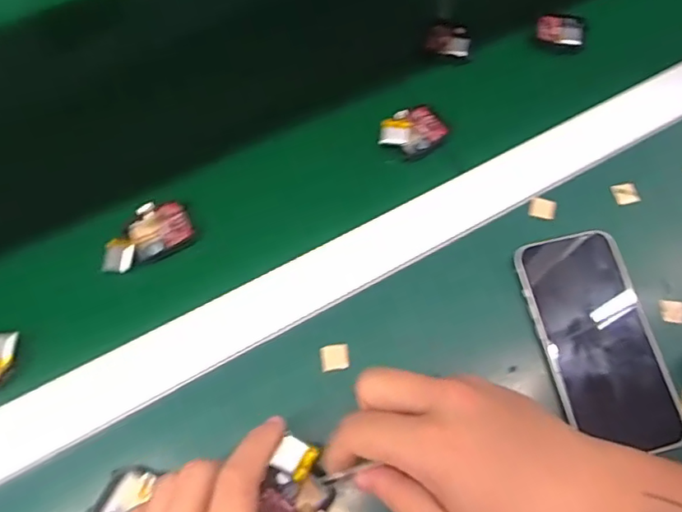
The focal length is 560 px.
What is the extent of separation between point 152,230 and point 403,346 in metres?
0.20

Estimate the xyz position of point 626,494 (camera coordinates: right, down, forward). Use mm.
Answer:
(129, 107, 242)

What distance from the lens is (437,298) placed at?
0.43m

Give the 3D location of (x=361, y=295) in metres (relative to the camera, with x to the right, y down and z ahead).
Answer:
(0.018, 0.032, 0.453)

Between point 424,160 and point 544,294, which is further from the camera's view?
point 424,160

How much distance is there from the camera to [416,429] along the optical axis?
25.0cm

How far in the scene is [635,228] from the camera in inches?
15.22

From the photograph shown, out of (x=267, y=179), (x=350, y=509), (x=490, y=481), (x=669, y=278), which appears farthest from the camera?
(x=267, y=179)

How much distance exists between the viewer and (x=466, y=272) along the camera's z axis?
42.4 cm

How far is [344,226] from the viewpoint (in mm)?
453

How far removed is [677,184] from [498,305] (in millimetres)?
165

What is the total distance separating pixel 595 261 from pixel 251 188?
0.27 metres

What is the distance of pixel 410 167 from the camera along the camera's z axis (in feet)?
1.40

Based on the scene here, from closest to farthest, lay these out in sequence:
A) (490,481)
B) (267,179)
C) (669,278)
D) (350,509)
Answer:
(490,481), (350,509), (669,278), (267,179)

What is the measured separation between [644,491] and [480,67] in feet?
1.56

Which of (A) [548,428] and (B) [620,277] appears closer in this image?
(A) [548,428]

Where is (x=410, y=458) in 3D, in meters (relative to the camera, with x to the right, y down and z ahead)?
(0.031, 0.089, 0.248)

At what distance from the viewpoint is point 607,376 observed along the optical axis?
0.34 m

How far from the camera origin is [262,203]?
1.492 feet

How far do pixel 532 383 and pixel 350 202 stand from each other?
0.19 metres

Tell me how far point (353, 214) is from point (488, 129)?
0.834 ft

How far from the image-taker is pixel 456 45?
44.9 centimetres

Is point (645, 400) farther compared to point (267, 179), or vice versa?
point (267, 179)
